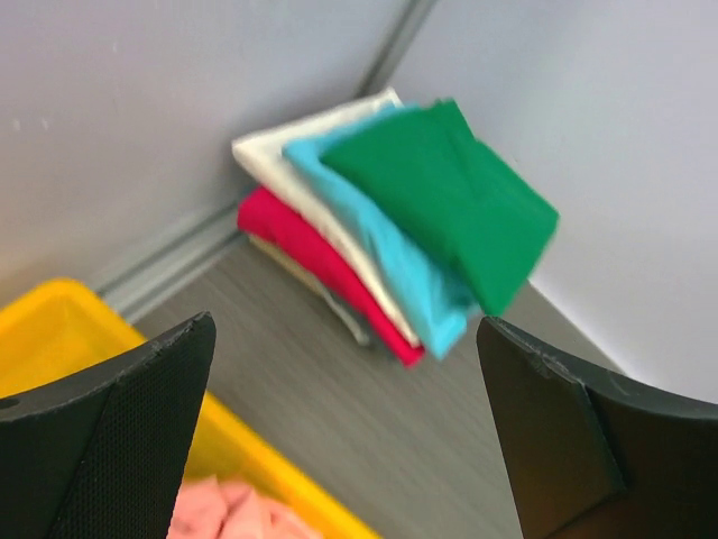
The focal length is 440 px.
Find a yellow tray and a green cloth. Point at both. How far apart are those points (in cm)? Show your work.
Yellow tray: pixel (58, 330), depth ~ 32.6 cm
Green cloth: pixel (438, 180), depth ~ 39.2 cm
Offset in the image plane ~ 32.0 cm
Depth offset = 39.2 - 32.6 = 6.6 cm
Total distance = sqrt(offset in the image plane**2 + depth offset**2) = sqrt(32.0**2 + 6.6**2) = 32.7 cm
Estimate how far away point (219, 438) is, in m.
0.31
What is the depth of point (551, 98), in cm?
50.1
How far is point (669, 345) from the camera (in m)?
0.58
